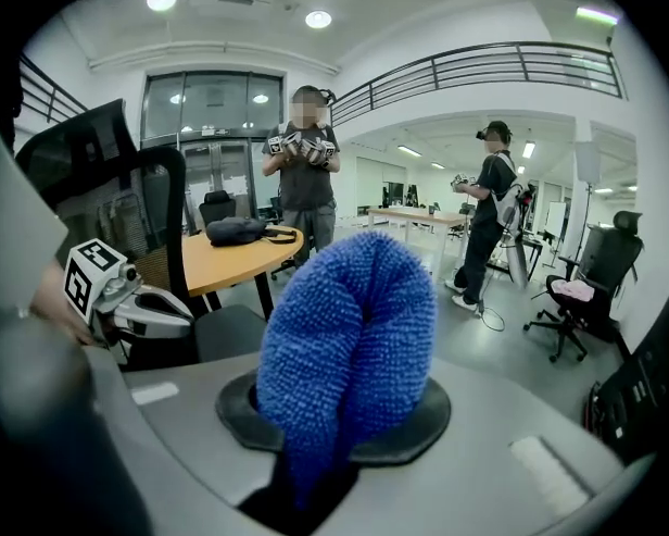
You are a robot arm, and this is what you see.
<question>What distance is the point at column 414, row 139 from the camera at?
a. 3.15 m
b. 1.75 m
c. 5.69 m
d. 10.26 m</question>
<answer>a. 3.15 m</answer>
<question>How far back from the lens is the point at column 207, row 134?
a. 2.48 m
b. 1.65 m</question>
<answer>a. 2.48 m</answer>
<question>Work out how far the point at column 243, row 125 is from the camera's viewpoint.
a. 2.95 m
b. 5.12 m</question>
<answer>a. 2.95 m</answer>
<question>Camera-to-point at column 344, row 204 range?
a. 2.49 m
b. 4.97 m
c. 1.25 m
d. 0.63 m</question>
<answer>b. 4.97 m</answer>
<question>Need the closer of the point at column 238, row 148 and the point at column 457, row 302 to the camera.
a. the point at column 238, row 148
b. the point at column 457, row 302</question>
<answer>b. the point at column 457, row 302</answer>
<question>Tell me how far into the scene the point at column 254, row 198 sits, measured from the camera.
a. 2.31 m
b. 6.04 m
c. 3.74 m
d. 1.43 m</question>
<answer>c. 3.74 m</answer>
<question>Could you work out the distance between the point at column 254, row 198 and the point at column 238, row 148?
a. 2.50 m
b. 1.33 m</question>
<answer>b. 1.33 m</answer>
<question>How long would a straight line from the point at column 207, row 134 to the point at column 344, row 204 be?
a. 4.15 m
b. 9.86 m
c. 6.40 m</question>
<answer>a. 4.15 m</answer>
